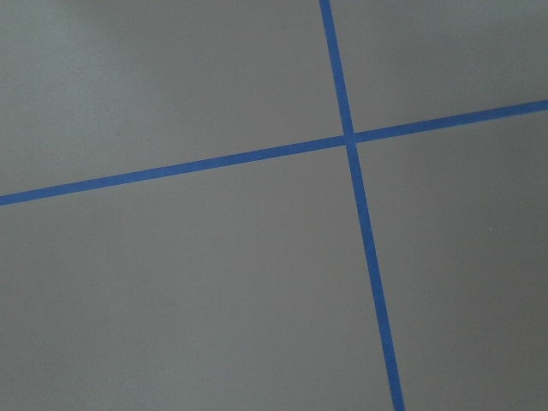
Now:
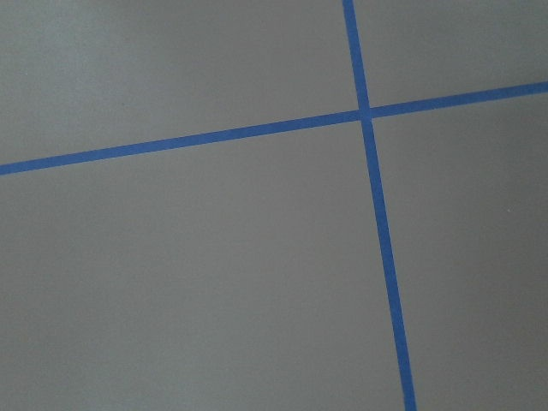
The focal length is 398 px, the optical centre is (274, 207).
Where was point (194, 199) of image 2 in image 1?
[188, 223]
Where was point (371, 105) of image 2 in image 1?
[355, 131]
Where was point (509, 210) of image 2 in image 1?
[490, 227]
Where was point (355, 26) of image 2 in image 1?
[338, 57]
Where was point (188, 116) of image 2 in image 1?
[182, 145]
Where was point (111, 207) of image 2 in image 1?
[109, 234]
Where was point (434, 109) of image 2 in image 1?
[415, 133]
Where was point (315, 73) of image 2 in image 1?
[301, 101]
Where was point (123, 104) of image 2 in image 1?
[119, 135]
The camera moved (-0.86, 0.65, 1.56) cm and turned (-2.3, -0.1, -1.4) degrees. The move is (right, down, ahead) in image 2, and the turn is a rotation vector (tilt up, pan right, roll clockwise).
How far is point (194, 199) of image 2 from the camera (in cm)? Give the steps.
In image 1: (188, 223)
Lens distortion: small
Without the rotation = (188, 223) rotated by (2.3, 0.1, 1.4) degrees = (189, 205)
Parallax in y = 205 - 199 = 6 px, too small to triangulate
Estimated depth ≈ 37.3 cm
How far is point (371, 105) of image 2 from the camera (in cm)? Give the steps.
In image 1: (355, 131)
Lens distortion: small
Without the rotation = (355, 131) rotated by (2.3, 0.1, 1.4) degrees = (358, 116)
Parallax in x = 358 - 371 = -13 px
Pixels from centre = 358 - 274 = 84 px
Depth = (focal length × move right - pixels from centre × move ahead) / parallax = (398 × (-0.86) - 84 × 1.56) / (-13) = (-342.28 - 131.04) / (-13) = -473.32 / (-13) = 36.4 cm
